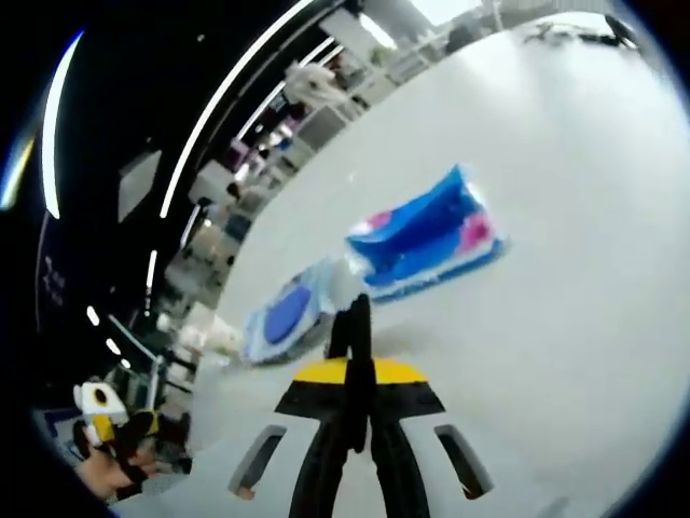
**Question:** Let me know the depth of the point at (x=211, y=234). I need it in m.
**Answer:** around 4.038 meters

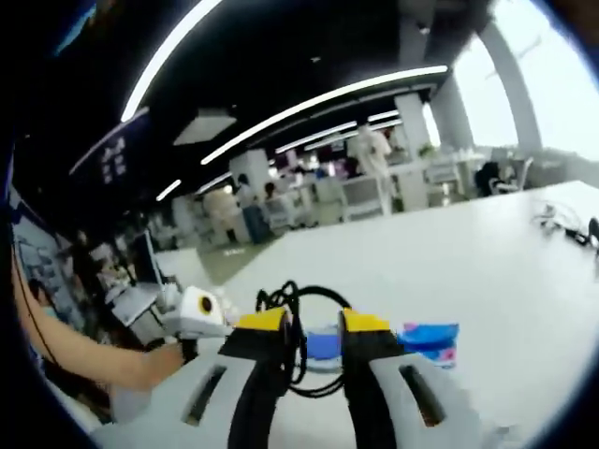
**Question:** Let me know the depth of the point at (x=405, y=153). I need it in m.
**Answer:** around 4.575 meters

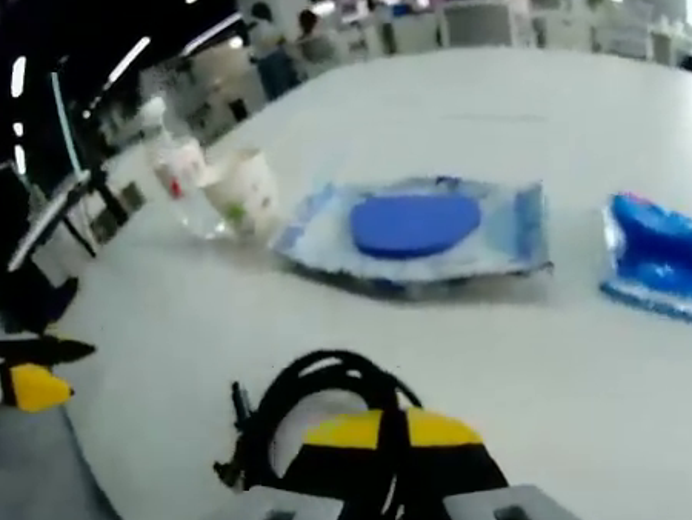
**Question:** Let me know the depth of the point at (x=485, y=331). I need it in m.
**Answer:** around 0.173 meters

